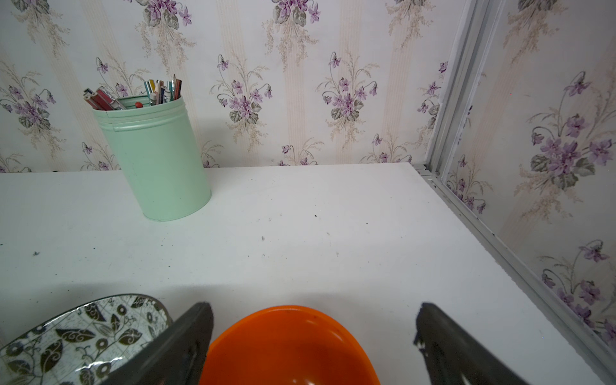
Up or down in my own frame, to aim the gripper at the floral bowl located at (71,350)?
down
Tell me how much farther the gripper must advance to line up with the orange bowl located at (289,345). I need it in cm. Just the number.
3.1
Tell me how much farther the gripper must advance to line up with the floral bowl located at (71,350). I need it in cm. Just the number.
2.6
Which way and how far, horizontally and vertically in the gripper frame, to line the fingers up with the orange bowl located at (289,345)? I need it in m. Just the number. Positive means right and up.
(-0.015, -0.075)
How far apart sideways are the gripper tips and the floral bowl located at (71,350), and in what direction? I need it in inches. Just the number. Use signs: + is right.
-6.7
